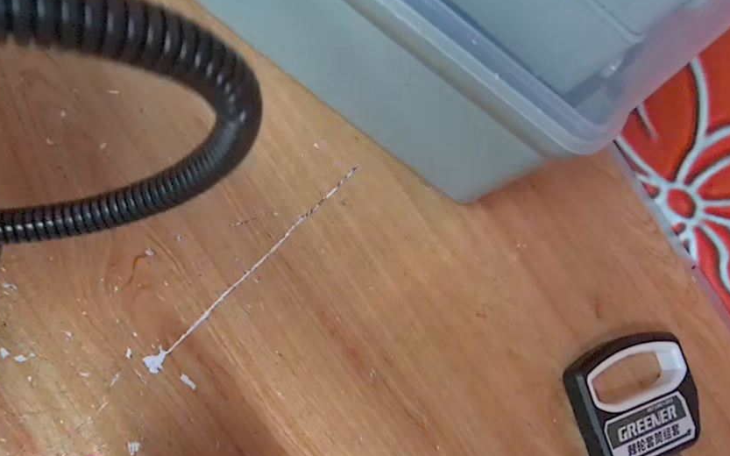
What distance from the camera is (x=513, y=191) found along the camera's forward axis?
17.33 inches

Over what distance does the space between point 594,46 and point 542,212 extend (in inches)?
6.40

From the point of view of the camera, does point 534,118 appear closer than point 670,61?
No

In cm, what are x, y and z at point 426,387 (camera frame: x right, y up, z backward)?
(3.6, -9.2, -36.1)

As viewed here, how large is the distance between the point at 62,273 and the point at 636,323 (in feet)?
1.260

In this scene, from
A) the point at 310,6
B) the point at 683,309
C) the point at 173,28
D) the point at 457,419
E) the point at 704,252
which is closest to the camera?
the point at 173,28

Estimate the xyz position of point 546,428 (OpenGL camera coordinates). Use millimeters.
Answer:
(115, -122, -386)

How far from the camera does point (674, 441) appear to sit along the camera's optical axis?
0.404 metres

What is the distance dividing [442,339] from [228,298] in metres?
0.138

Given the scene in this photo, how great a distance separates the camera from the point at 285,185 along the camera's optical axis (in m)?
0.370

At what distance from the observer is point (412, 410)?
13.87 inches

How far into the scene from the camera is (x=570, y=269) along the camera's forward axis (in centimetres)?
43.7

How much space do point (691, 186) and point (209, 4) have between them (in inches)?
14.56

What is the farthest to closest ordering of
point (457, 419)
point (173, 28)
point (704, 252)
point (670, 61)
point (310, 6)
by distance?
point (704, 252) → point (457, 419) → point (310, 6) → point (670, 61) → point (173, 28)

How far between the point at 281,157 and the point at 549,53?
0.158 m

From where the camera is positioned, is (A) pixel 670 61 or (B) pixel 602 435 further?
(B) pixel 602 435

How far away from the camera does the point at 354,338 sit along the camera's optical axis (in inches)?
13.89

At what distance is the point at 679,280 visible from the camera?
0.475m

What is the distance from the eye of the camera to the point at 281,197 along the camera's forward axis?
366 millimetres

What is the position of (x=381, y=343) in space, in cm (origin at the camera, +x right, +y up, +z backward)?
(0.9, -6.7, -35.9)

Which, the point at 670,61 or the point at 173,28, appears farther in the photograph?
the point at 670,61

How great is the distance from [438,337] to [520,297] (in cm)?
7.0

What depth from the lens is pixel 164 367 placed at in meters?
0.301
